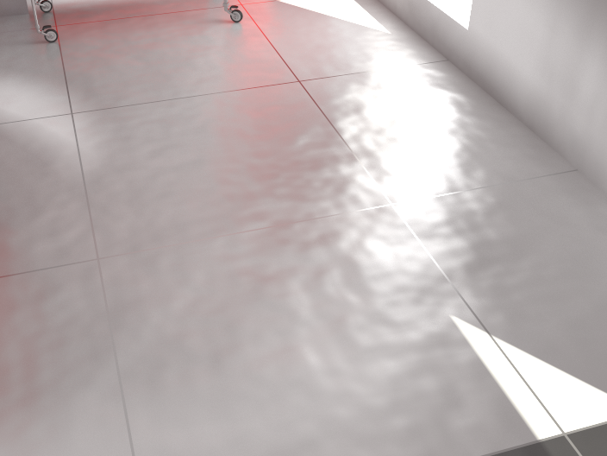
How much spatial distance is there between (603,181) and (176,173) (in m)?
2.27

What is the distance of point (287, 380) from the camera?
3.00m

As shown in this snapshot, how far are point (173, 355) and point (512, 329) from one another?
1.41m

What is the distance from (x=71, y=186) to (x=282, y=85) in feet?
5.44

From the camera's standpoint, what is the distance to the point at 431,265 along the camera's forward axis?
11.7 ft

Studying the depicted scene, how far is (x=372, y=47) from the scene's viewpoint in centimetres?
556

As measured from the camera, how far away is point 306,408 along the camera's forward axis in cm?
289

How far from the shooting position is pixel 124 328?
3.20 metres

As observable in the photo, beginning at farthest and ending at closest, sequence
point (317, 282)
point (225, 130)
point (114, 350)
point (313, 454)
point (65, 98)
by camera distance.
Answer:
point (65, 98), point (225, 130), point (317, 282), point (114, 350), point (313, 454)

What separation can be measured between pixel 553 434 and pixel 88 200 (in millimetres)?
2469

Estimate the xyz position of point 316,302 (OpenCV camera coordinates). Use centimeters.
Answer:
(6, 32, 336)

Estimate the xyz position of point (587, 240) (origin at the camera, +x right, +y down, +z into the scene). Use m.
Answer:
(1.36, 0.06, 3.75)

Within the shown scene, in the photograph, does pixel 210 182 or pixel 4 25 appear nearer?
pixel 210 182

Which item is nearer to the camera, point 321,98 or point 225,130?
point 225,130

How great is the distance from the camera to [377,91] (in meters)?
5.00

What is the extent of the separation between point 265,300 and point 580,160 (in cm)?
200

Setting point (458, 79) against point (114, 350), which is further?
point (458, 79)

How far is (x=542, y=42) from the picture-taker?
14.2 feet

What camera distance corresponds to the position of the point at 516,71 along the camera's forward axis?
4.63 meters

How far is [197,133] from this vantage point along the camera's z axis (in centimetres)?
452

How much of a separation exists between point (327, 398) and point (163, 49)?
11.1 feet

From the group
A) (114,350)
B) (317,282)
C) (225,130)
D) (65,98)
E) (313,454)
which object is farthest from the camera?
(65,98)

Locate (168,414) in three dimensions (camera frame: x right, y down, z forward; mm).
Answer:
(-502, 693, 2851)
